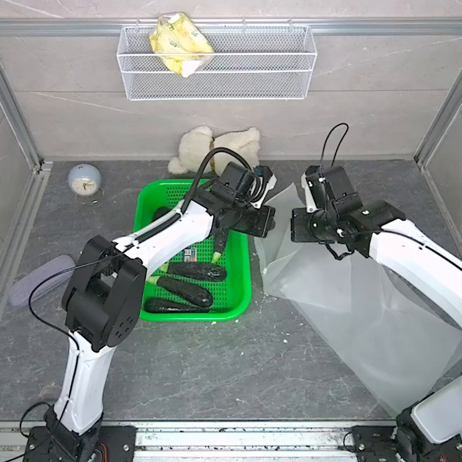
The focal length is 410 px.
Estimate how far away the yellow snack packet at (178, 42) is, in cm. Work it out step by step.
Opposite edges: (158, 22), (198, 62)
True span ≈ 12.2 cm
Apparent span = √((198 − 158)² + (62 − 22)²) = 57 px
Depth = focal length × true span / apparent span = 410 × 12.2 / 57 = 87.8 cm
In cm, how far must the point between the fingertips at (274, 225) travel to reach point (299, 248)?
9.8
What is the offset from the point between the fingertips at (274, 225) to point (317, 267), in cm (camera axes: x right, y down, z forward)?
11.0, 10.6, 5.5
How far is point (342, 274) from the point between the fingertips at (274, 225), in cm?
21.6
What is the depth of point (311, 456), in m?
0.744
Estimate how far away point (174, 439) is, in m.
0.766
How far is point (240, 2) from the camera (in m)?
0.902
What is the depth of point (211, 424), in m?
0.783
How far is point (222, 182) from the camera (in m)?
0.751
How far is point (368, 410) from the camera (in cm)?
79.8
